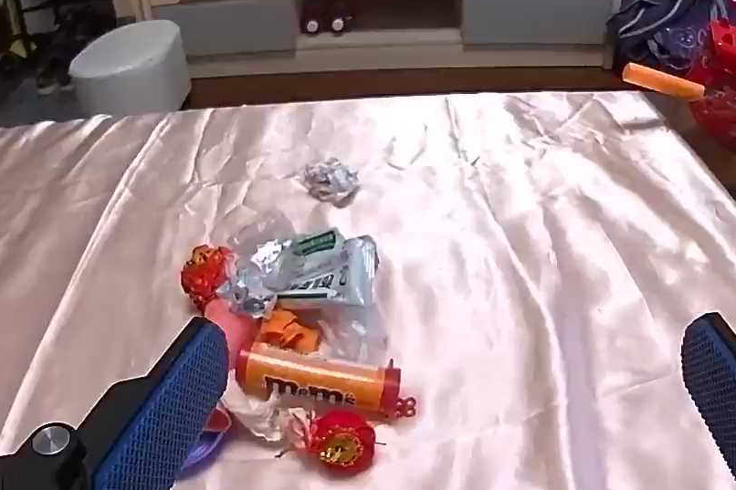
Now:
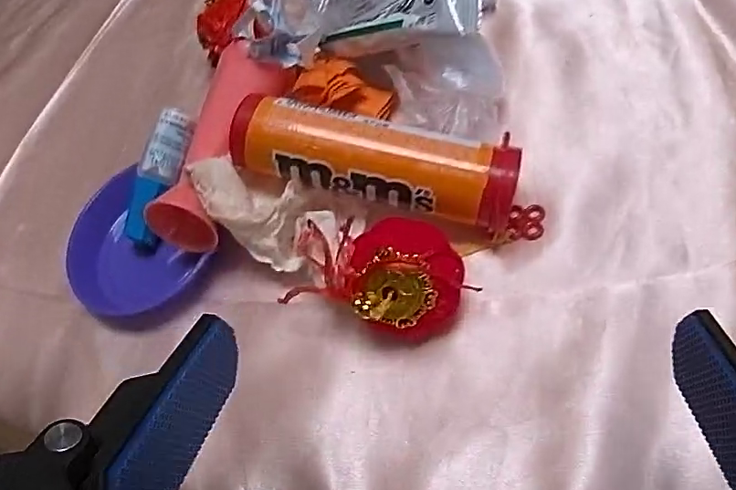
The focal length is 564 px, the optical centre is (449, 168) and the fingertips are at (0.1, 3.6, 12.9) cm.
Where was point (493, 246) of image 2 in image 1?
[388, 421]
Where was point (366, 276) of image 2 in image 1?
[326, 440]
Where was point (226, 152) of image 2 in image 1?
[230, 373]
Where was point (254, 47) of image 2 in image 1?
[234, 305]
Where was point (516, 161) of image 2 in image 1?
[398, 376]
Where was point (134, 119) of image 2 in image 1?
[134, 335]
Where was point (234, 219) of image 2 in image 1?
[243, 413]
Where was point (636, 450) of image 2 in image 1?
out of view
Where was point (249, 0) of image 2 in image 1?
[225, 270]
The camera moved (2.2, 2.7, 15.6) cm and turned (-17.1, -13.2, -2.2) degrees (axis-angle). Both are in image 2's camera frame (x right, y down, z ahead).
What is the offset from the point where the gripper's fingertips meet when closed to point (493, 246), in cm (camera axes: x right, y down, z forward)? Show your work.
Match in image 1: (388, 421)
Lens distortion: too large to triangulate
Depth ≈ 19.0 cm
Right of the camera = (x - centre x) × depth / focal length = (493 - 449) × 19.0 / 564 = 1.5 cm
Down from the camera = (y - centre y) × depth / focal length = (246 - 168) × 19.0 / 564 = 2.6 cm
From the fingertips = (right, down, depth) - fingertips = (1.5, 2.6, 19.0) - (0.1, 3.6, 12.9) = (1.4, -1.0, 6.1) cm
Would the fingertips close on that exact spot? no
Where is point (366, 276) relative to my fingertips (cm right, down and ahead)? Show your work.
Match in image 1: (326, 440)
Lens distortion: too large to triangulate
Depth ≈ 15.7 cm
Right of the camera = (x - centre x) × depth / focal length = (366 - 449) × 15.7 / 564 = -2.3 cm
Down from the camera = (y - centre y) × depth / focal length = (276 - 168) × 15.7 / 564 = 3.0 cm
From the fingertips = (right, down, depth) - fingertips = (-2.3, 3.0, 15.7) - (0.1, 3.6, 12.9) = (-2.4, -0.6, 2.8) cm
Would the fingertips close on that exact spot? no
